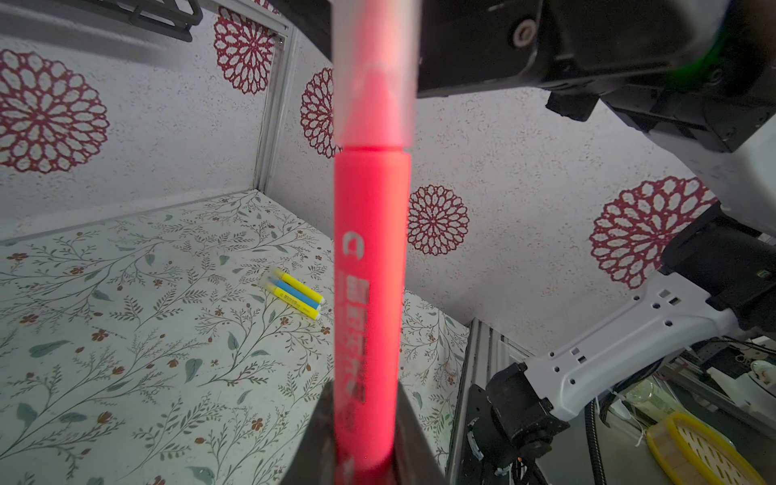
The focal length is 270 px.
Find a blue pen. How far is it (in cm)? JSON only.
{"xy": [279, 283], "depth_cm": 53.8}
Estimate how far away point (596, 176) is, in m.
0.511
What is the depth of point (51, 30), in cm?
38.4
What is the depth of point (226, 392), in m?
0.362
